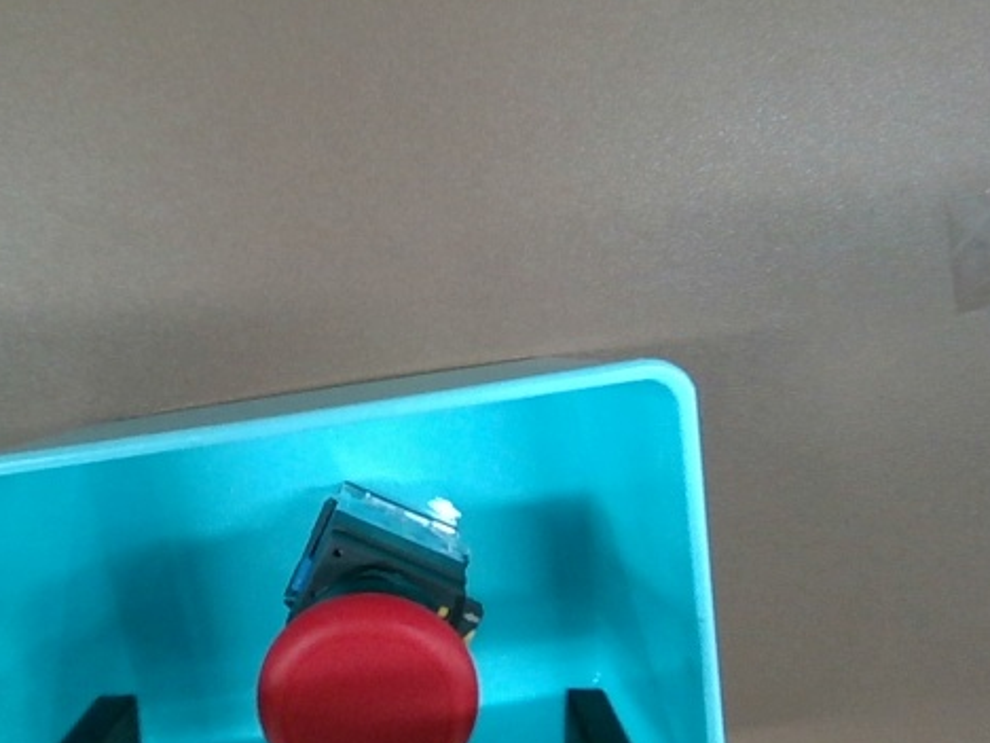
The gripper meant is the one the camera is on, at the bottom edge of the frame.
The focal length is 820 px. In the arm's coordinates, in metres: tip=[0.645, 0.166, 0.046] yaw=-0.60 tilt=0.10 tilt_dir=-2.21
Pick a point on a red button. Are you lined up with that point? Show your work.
Red button: pixel (367, 695)
Going straight down, the gripper lands at: (354, 719)
Offset right in the picture: about 0.003 m
Offset up in the picture: about 0.012 m
Picture right, in the arm's axes = (cos(yaw), sin(yaw)) = (cos(-0.60), sin(-0.60)) = (0.825, -0.565)
Picture up, in the arm's axes = (-sin(yaw), cos(yaw)) = (0.565, 0.825)
Move = offset right * picture right + offset up * picture up = 0.003 * (0.825, -0.565) + 0.012 * (0.565, 0.825) = (0.009, 0.008) m
Goal = tip + move = (0.645, 0.166) + (0.009, 0.008) = (0.654, 0.174) m
Length of the move = sqrt(0.009^2 + 0.008^2) = 0.012 m
Lined up (within 0.02 m)? 0.012 < 0.02, so yes
